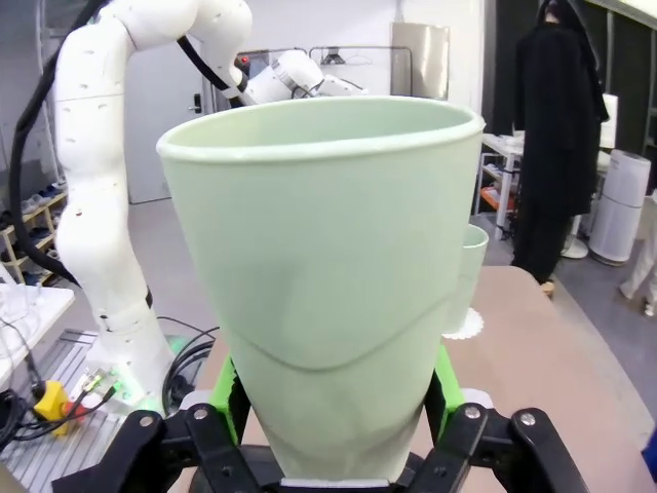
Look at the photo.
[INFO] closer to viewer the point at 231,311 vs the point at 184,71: the point at 231,311
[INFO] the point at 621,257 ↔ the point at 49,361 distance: 132.2in
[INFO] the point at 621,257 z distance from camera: 90.5in
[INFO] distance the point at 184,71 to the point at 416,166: 158.1in
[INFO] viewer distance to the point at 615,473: 11.6in
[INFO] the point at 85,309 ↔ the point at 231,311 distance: 99.6in
